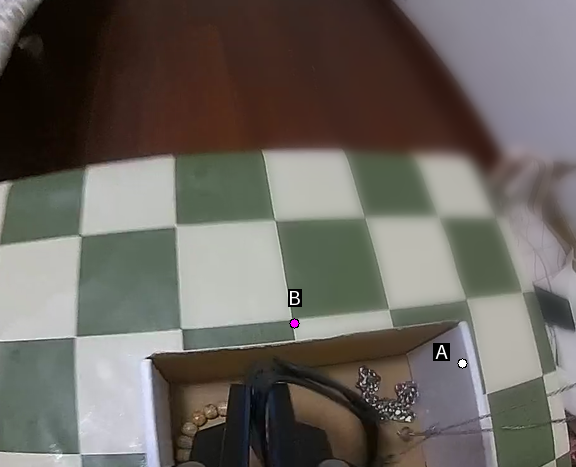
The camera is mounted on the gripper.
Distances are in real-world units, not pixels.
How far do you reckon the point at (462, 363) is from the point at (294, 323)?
Around 11.5cm.
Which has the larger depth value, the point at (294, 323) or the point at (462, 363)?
The point at (294, 323).
